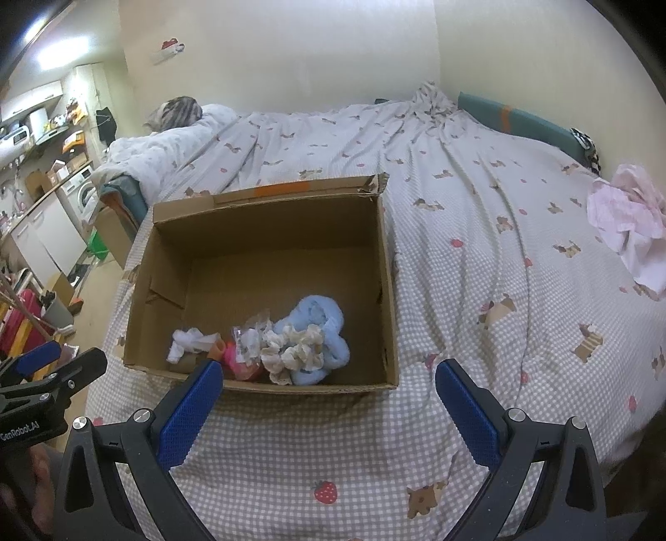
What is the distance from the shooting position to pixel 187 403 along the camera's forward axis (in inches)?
2.88

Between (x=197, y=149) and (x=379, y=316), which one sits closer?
(x=379, y=316)

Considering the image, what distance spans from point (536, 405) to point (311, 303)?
10.48 inches

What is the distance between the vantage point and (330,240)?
1.057 feet

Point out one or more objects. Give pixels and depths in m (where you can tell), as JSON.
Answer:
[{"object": "white knotted cloth", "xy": [187, 338], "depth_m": 0.289}, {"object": "open cardboard box", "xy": [266, 216], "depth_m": 0.273}, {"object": "pink soft toy", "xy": [231, 357], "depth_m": 0.265}, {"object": "cream scrunchie", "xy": [298, 347], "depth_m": 0.226}, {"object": "pink-white garment", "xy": [628, 220]}]

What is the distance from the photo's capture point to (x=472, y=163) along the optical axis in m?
0.621

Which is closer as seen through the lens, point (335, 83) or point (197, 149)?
point (197, 149)

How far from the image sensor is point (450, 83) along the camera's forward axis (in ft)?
3.638

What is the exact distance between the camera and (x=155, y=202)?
543mm

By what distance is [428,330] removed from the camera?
0.292 meters

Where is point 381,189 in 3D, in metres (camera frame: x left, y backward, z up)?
(-0.052, -0.249, 0.102)

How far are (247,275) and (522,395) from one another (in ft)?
1.210

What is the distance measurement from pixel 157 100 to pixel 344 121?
1416 millimetres

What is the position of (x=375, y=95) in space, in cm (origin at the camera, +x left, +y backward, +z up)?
(-29.2, -132.6, 127.8)

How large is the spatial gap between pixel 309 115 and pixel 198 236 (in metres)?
1.122

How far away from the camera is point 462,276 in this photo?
0.327 meters

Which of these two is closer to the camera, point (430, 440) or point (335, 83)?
point (430, 440)

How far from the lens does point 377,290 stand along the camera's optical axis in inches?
12.19
